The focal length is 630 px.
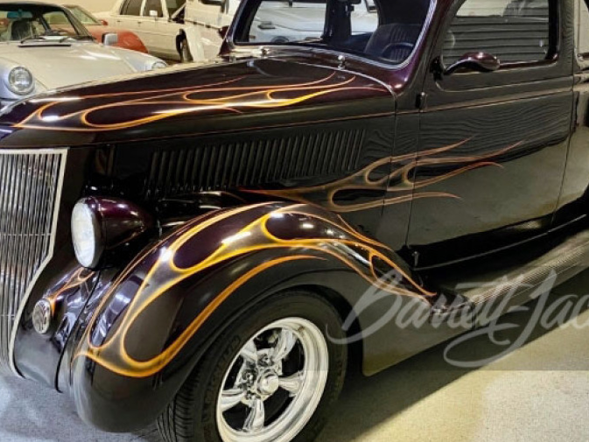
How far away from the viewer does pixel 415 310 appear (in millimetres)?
2267

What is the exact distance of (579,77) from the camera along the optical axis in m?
3.02

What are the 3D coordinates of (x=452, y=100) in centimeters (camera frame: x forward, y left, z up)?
(251, -64, 49)

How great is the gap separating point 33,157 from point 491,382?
192 centimetres

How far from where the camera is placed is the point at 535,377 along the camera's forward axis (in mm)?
2622

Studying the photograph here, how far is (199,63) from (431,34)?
104 cm

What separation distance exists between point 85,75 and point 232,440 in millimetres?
4378

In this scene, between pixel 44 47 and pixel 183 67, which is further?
pixel 44 47

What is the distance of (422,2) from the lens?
8.16 feet

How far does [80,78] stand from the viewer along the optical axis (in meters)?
5.50

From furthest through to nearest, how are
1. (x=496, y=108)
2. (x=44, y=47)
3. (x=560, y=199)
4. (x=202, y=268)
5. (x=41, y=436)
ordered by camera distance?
(x=44, y=47)
(x=560, y=199)
(x=496, y=108)
(x=41, y=436)
(x=202, y=268)

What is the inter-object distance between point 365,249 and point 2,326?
120 cm

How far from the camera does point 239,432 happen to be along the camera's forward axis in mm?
2005

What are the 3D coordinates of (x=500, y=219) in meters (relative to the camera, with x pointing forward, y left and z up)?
(2.92, -0.96, 0.01)

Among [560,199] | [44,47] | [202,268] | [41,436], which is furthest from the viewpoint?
[44,47]

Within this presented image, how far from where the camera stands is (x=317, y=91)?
2285 mm

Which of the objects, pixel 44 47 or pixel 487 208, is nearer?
pixel 487 208

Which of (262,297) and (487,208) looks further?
(487,208)

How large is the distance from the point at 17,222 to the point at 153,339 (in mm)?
698

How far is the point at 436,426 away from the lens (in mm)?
2319

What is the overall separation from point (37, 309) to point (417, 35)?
1683 mm

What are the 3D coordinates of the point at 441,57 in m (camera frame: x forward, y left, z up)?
(2.46, -0.58, 0.64)

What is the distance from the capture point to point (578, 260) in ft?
9.64
